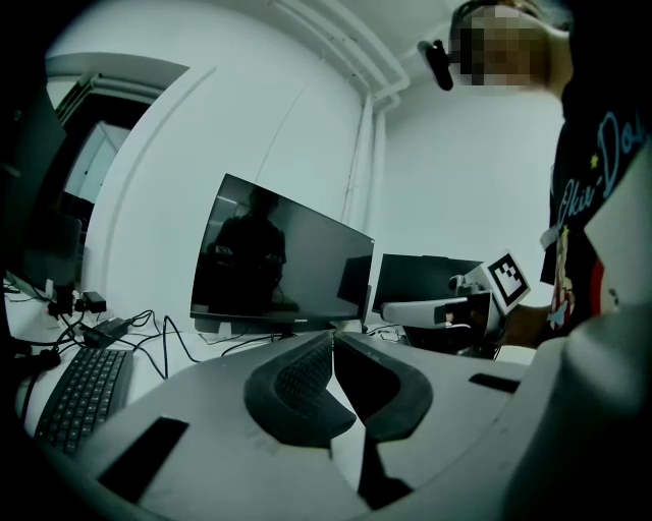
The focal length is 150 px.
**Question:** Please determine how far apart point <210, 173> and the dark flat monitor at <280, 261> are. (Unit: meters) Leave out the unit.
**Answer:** 0.451

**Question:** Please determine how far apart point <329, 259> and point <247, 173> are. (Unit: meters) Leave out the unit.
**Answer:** 0.491

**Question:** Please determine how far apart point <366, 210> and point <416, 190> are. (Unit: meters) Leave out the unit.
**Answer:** 0.463

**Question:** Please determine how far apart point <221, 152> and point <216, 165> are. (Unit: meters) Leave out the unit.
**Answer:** 0.064

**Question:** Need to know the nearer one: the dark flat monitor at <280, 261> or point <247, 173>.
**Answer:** dark flat monitor at <280, 261>

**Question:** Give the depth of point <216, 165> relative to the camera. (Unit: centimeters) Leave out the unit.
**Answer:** 45.8

